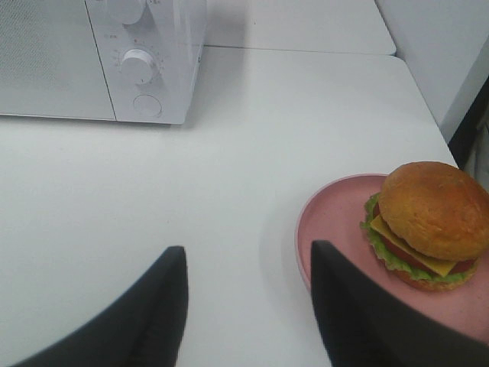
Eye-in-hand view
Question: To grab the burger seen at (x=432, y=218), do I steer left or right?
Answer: Pretty sure it's right.

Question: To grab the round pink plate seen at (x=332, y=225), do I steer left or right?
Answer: Pretty sure it's right.

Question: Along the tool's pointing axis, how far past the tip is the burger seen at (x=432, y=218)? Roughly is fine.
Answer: Around 20 cm forward.

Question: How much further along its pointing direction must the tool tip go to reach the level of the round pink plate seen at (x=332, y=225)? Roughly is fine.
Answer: 27 cm in the pointing direction.

